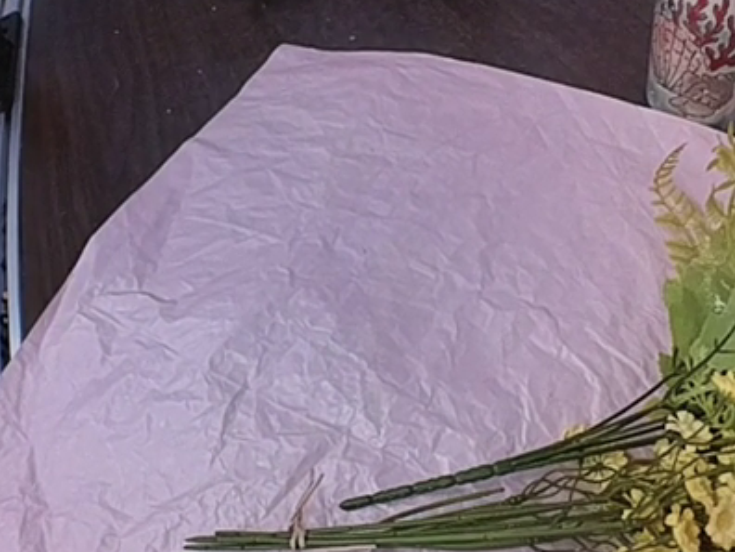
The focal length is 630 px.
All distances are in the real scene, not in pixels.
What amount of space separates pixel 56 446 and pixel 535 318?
265 mm

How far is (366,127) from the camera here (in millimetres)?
403

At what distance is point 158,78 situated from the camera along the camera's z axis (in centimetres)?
48.4

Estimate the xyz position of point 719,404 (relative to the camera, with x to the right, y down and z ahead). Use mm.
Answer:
(147, 54, 232)

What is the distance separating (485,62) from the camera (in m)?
0.44

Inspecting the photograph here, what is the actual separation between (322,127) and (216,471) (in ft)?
0.76

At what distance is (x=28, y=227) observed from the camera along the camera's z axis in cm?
41.0

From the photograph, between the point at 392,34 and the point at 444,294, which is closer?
the point at 444,294

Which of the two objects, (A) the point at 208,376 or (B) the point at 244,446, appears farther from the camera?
(A) the point at 208,376

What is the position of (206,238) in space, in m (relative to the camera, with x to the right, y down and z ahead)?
(-0.095, -0.022, 0.366)

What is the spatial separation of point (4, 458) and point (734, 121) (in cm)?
48.8

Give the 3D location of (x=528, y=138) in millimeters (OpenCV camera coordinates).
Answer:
(101, -86, 382)

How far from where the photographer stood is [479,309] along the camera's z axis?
323 mm

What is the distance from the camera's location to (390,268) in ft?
1.12

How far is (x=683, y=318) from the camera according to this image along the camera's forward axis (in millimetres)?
274

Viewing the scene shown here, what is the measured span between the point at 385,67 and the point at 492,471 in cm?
29.5

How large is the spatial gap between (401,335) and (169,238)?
155mm

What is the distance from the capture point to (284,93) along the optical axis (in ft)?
1.44

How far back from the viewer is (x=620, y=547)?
228 mm

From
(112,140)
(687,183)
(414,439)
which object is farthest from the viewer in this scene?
(112,140)

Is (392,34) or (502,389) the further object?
(392,34)

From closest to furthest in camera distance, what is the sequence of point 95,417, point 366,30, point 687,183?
point 95,417 < point 687,183 < point 366,30

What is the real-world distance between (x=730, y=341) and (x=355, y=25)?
376 mm
